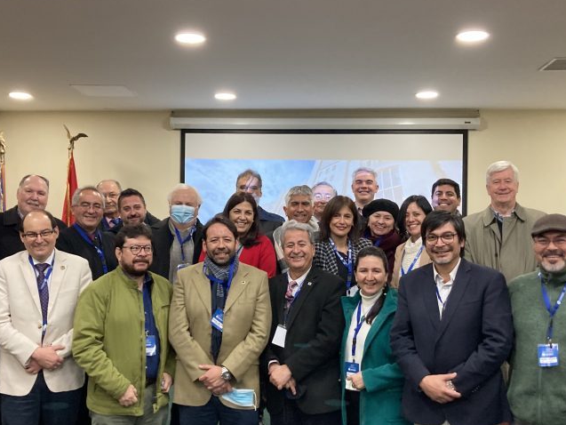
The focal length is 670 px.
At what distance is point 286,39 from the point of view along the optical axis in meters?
5.40

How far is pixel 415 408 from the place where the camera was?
2888mm

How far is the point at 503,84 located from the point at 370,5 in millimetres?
3012

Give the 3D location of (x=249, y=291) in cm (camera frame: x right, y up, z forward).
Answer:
(-16, -37, 316)

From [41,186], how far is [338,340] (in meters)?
2.09

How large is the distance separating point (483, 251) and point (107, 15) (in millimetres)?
3037

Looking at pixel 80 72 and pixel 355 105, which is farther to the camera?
pixel 355 105

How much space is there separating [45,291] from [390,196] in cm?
613

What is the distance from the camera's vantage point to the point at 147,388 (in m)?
3.13

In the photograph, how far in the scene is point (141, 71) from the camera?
21.3ft

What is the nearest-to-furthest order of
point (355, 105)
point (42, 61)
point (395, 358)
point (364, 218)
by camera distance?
point (395, 358)
point (364, 218)
point (42, 61)
point (355, 105)

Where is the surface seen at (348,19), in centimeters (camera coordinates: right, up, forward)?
(47, 138, 484)

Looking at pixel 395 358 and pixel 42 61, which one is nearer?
pixel 395 358

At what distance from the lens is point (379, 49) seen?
5698mm

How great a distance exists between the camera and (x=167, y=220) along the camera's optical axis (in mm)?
4131

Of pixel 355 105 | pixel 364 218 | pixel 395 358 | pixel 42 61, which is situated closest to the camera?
pixel 395 358

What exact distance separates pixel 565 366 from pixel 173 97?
5.89 meters

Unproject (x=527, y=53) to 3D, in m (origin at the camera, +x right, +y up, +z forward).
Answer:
(2.09, 1.36, 5.85)

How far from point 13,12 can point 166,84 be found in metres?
2.49

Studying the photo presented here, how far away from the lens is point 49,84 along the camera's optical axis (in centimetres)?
707

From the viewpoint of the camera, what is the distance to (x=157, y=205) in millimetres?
8791

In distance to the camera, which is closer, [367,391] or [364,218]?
[367,391]

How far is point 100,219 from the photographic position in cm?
406
